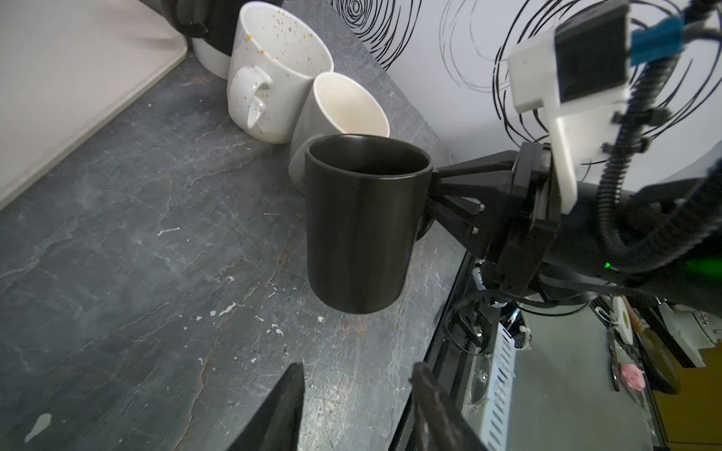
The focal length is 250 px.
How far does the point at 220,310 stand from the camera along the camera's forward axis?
19.4cm

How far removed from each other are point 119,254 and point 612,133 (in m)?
0.31

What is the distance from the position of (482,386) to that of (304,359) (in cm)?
22.8

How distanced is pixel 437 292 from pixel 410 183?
23.4 cm

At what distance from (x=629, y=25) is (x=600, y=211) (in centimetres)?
8.7

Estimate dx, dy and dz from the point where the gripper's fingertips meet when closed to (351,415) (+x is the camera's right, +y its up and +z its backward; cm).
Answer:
(-0.6, -9.5, -11.7)

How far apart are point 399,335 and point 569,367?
1.233 feet

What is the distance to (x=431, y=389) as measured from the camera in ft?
0.25

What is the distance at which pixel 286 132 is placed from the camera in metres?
0.27

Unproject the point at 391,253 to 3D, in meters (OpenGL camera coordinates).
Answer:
(0.021, -0.015, -0.161)

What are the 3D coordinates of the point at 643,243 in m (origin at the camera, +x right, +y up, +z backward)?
(0.157, -0.007, -0.139)

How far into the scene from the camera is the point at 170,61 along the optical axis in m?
0.26

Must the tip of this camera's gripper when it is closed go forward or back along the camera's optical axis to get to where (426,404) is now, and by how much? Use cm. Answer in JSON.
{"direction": "back", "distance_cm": 2.0}

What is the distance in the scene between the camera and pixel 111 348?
15.3 cm

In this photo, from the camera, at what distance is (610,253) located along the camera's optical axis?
14.8cm

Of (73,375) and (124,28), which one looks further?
(124,28)

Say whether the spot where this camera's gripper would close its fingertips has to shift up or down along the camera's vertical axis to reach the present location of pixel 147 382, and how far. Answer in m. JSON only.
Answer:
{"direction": "down", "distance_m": 0.037}

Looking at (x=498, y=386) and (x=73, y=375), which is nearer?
(x=73, y=375)

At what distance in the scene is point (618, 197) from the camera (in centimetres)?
14.9

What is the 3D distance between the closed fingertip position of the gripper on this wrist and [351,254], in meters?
0.07

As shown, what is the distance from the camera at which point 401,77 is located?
0.61m

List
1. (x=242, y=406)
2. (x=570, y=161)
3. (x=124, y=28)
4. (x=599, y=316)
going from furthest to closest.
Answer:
(x=599, y=316) > (x=124, y=28) > (x=242, y=406) > (x=570, y=161)

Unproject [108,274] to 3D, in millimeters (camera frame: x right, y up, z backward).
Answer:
(-166, -28, -167)

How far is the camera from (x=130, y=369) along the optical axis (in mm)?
154

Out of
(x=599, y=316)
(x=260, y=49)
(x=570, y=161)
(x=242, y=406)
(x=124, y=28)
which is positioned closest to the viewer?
(x=570, y=161)

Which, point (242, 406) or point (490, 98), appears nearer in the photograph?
point (242, 406)

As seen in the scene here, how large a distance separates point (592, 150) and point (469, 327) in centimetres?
24.1
